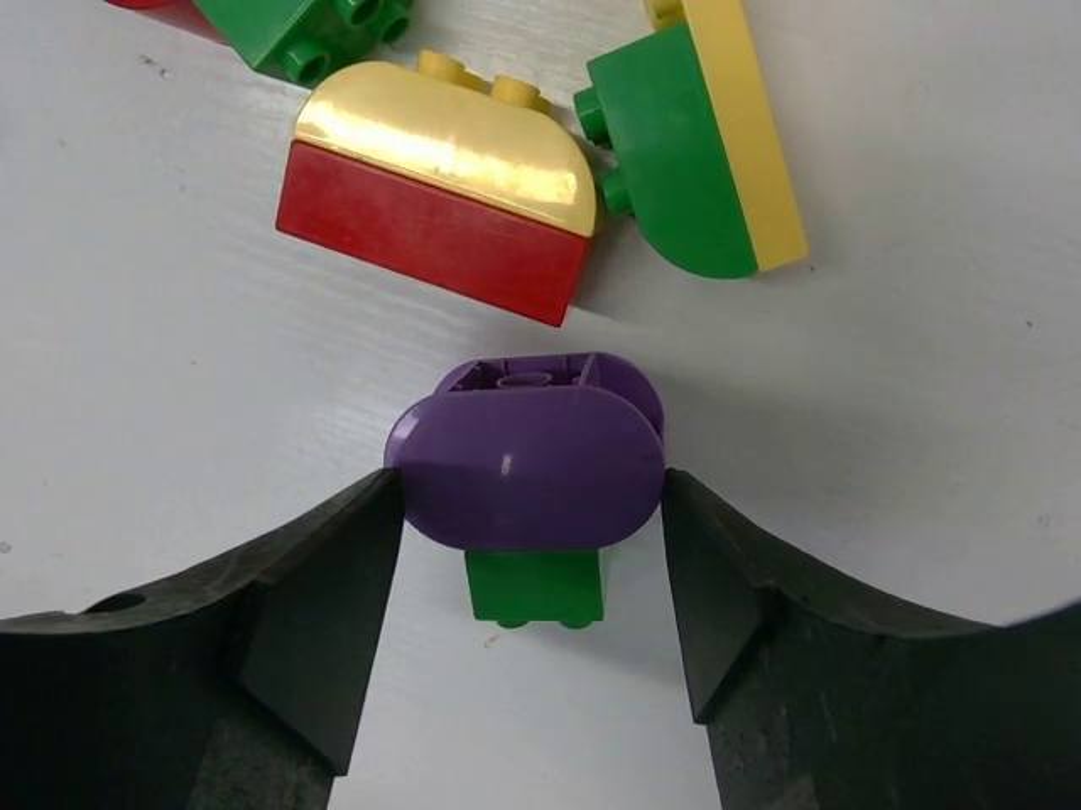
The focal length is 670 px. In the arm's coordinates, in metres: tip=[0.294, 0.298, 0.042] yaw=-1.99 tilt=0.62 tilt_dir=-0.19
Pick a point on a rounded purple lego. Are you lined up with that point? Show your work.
Rounded purple lego: pixel (527, 471)
Going straight down, the gripper lands at: (529, 485)
Gap right in the picture ≈ 0.002 m
Gap up in the picture ≈ 0.008 m
Picture right, in the arm's axes = (cos(yaw), sin(yaw)) = (cos(-1.99), sin(-1.99)) = (-0.407, -0.913)
Picture up, in the arm's axes = (-sin(yaw), cos(yaw)) = (0.913, -0.407)
Move = gap right × picture right + gap up × picture up = 0.002 × (-0.407, -0.913) + 0.008 × (0.913, -0.407) = (0.006, -0.005) m
Goal = tip + move = (0.294, 0.298) + (0.006, -0.005) = (0.300, 0.293) m
Length of the move = √(0.006² + (-0.005)²) = 0.008 m
Lined up (within 0.02 m)? 0.008 < 0.02, so yes
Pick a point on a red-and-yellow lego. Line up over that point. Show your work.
Red-and-yellow lego: pixel (443, 203)
Going straight down, the gripper lands at: (529, 485)
Gap right in the picture ≈ -0.015 m
Gap up in the picture ≈ 0.060 m
Picture right, in the arm's axes = (cos(yaw), sin(yaw)) = (cos(-1.99), sin(-1.99)) = (-0.407, -0.913)
Picture up, in the arm's axes = (-sin(yaw), cos(yaw)) = (0.913, -0.407)
Move = gap right × picture right + gap up × picture up = -0.015 × (-0.407, -0.913) + 0.060 × (0.913, -0.407) = (0.061, -0.011) m
Goal = tip + move = (0.294, 0.298) + (0.061, -0.011) = (0.355, 0.287) m
Length of the move = √(0.061² + (-0.011)²) = 0.062 m
Lined up to begin with (within 0.02 m)? 0.062 ≥ 0.02, so no
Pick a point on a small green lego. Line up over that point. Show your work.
Small green lego: pixel (537, 588)
Going straight down, the gripper lands at: (529, 485)
Gap right in the picture ≈ 0.002 m
Gap up in the picture ≈ -0.026 m
Picture right, in the arm's axes = (cos(yaw), sin(yaw)) = (cos(-1.99), sin(-1.99)) = (-0.407, -0.913)
Picture up, in the arm's axes = (-sin(yaw), cos(yaw)) = (0.913, -0.407)
Move = gap right × picture right + gap up × picture up = 0.002 × (-0.407, -0.913) + (-0.026) × (0.913, -0.407) = (-0.025, 0.009) m
Goal = tip + move = (0.294, 0.298) + (-0.025, 0.009) = (0.269, 0.307) m
Length of the move = √((-0.025)² + 0.009²) = 0.027 m
Lined up to begin with (within 0.02 m)? 0.027 ≥ 0.02, so no
